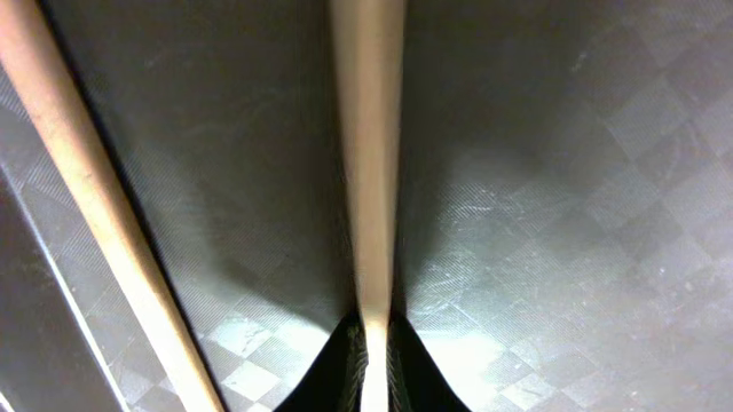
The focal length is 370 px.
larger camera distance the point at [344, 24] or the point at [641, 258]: point at [641, 258]
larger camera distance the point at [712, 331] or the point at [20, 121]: point at [712, 331]
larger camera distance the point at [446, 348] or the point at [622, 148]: point at [446, 348]
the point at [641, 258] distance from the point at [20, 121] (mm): 137
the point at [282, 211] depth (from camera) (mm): 81
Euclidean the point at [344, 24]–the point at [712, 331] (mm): 123
